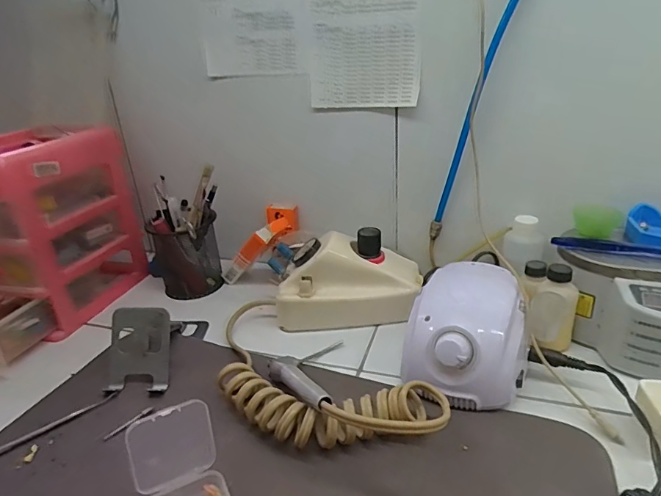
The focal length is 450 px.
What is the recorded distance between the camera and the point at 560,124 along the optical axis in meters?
0.715

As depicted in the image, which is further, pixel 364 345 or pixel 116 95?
pixel 116 95

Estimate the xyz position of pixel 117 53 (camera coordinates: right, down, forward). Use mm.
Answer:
(-281, -257, 596)

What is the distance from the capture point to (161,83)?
2.101 ft

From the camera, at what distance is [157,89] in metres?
0.645

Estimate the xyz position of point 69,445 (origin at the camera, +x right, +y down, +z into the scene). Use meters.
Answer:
(-0.221, 0.167, 0.382)

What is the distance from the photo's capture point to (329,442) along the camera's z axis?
0.346 metres

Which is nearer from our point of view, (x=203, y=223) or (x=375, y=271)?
(x=375, y=271)

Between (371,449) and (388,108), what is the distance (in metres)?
0.361

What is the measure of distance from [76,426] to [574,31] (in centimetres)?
81.7

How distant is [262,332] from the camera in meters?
0.550

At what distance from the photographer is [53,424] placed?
39.8 centimetres

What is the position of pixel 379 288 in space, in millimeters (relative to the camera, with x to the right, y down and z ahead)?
(55, 46, 506)

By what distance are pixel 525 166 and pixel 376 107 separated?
33.8 centimetres

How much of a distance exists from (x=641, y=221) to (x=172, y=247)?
1.747ft

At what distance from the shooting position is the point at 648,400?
13.29 inches

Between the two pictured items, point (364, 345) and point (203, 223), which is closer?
point (364, 345)

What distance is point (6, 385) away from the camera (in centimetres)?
45.4

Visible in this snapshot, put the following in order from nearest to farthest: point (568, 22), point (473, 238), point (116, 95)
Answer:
point (473, 238) → point (116, 95) → point (568, 22)

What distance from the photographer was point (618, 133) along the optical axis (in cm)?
69.8

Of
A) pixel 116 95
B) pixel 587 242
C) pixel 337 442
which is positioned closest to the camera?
pixel 337 442

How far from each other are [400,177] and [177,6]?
13.15 inches

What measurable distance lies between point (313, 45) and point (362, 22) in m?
0.060
